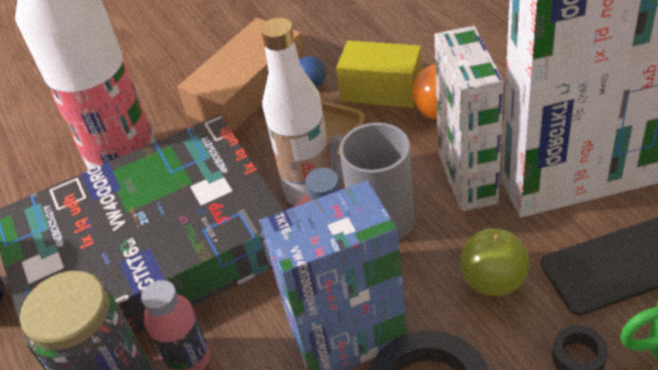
The direct distance between the mug located at column 375, row 155 and the jar located at column 84, row 335 works out to 14.1 inches.
In this image, the depth of the block located at column 379, row 73 is roughly 38.7 inches.
Of the mug located at column 375, row 155 and the jar located at column 84, row 335, the one with the larger depth is the mug.
The box located at column 338, row 278 lies at roughly 26.3 inches from the camera.
